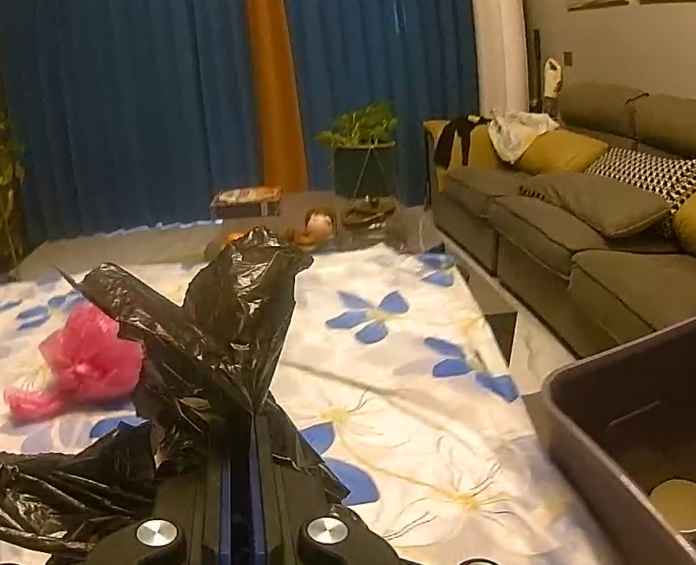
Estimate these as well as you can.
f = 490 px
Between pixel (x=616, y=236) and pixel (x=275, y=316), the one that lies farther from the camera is pixel (x=616, y=236).
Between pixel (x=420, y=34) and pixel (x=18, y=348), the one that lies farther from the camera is pixel (x=420, y=34).
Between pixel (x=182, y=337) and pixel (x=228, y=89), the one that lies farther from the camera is pixel (x=228, y=89).
